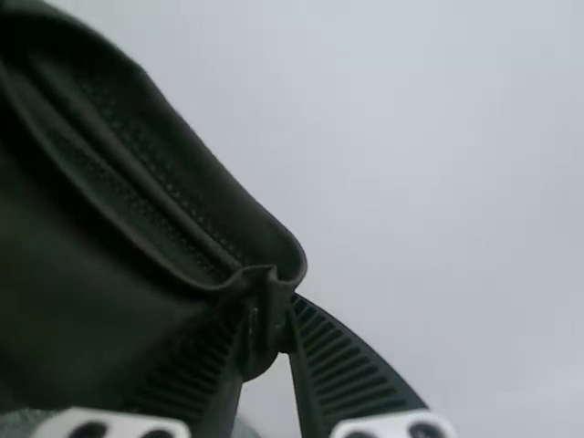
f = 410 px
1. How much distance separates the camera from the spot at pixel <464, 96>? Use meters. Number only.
0.351
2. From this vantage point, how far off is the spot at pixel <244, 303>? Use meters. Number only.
0.120
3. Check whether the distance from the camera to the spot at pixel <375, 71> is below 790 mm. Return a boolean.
true
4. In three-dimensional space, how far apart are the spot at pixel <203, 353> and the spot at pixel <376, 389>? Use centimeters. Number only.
4.0
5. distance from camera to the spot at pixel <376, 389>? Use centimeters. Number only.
8.8
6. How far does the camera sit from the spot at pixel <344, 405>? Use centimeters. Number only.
8.4
